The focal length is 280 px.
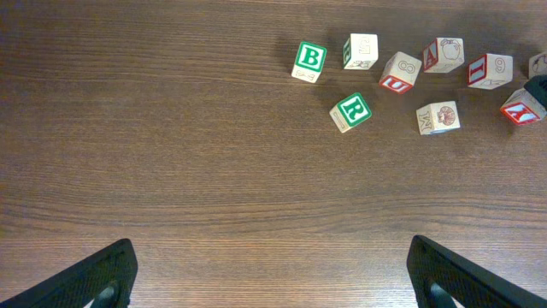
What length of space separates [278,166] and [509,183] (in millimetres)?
279

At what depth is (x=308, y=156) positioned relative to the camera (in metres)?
0.320

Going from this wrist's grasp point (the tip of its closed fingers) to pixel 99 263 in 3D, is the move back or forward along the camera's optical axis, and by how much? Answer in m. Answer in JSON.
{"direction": "back", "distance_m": 0.020}

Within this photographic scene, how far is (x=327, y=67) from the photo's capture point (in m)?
0.335

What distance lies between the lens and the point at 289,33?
13.30 inches

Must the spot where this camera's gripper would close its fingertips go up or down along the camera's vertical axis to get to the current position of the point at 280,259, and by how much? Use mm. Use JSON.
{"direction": "down", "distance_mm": 81}

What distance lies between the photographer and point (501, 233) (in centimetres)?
32.1

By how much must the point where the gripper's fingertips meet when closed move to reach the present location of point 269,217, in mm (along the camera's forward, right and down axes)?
(214, -5, 36)

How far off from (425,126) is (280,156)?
6.72 inches

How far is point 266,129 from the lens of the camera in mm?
321

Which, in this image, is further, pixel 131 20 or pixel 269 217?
pixel 131 20

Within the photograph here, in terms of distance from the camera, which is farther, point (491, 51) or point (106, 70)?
point (491, 51)

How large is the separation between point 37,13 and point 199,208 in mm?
301

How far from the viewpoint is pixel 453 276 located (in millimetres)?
72

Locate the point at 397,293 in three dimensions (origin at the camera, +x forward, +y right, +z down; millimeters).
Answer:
(306, 136, 155)

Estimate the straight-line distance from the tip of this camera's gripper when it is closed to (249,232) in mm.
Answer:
219

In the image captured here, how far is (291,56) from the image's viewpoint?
0.334 m

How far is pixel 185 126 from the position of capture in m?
0.317

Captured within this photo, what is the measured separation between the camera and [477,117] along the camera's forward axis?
0.337 metres

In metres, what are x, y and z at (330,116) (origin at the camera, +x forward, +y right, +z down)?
(0.327, 0.066, -0.045)

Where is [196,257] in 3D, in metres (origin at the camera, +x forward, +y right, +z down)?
(0.300, -0.085, 0.112)

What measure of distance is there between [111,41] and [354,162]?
31.9 cm

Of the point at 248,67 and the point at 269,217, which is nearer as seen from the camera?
the point at 269,217

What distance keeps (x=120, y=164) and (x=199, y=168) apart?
0.290 ft

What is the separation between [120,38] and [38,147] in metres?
0.154
